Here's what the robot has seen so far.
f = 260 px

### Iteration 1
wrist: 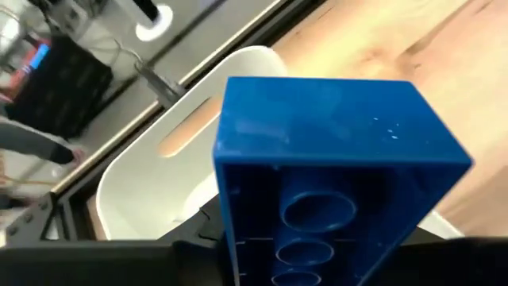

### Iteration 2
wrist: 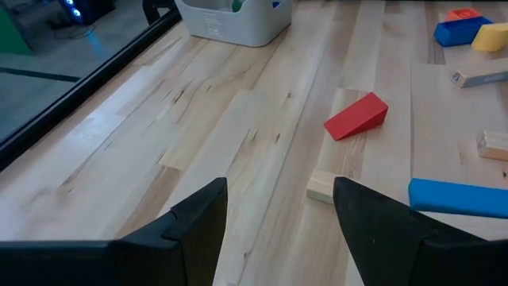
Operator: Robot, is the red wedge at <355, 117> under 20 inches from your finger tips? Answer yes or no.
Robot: Yes.
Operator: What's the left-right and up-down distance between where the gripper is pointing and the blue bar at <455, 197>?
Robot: 6.0 inches right, 2.2 inches down.
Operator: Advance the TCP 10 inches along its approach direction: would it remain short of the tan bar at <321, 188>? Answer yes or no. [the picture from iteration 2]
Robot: No.
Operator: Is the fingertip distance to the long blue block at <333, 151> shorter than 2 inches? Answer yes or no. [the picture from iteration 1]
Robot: No.
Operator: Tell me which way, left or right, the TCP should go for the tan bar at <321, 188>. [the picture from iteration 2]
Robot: Right.
